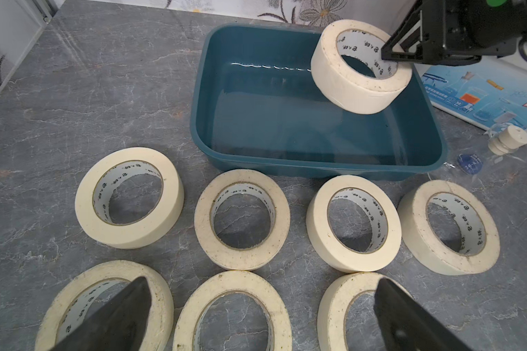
How far does the hand need to go straight ahead to be even with the roll at (128, 163)? (in meters) Digits only. Answer: 0.203
The roll at (128, 163) is on the left or the right of the end effector? Answer: left
